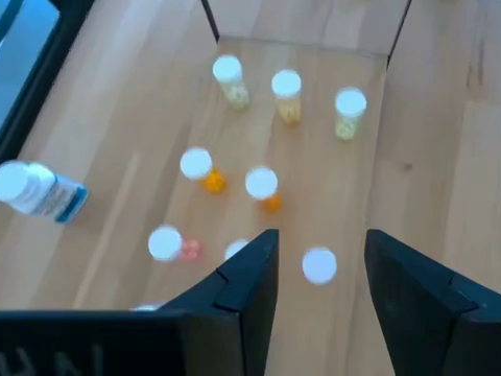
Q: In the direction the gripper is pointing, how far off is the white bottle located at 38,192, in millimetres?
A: 221 mm.
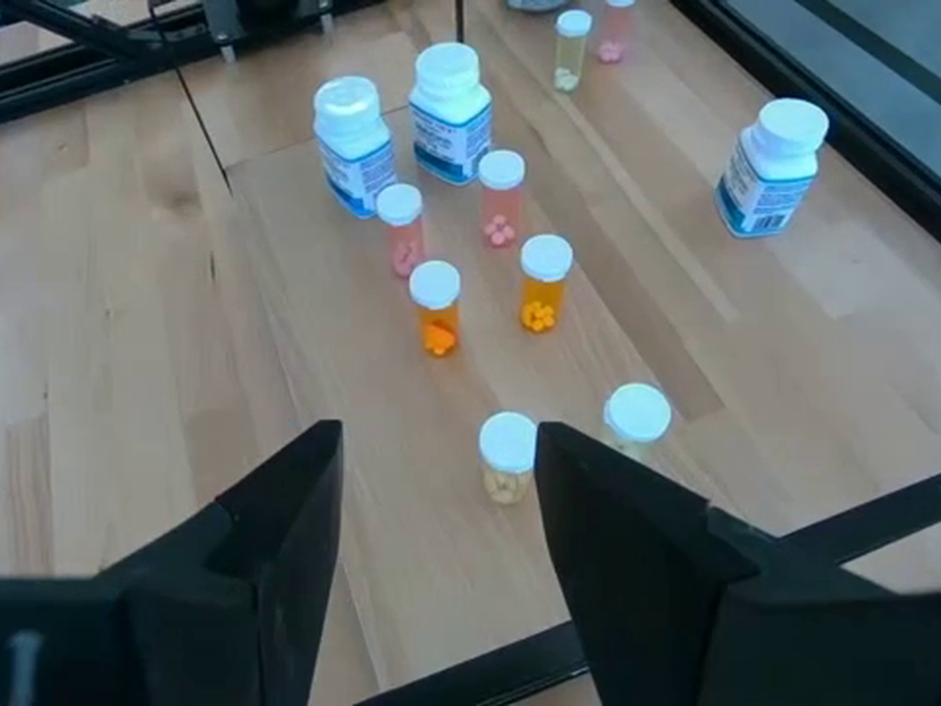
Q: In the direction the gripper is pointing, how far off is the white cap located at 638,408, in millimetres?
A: 160 mm.
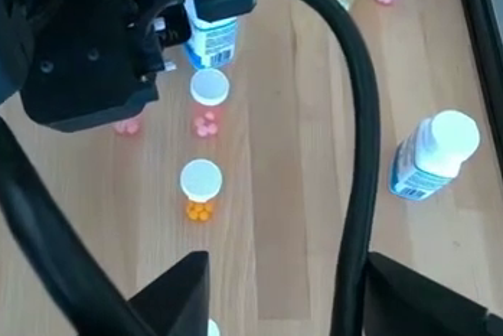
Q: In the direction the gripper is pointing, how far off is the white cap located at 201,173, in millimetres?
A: 191 mm.
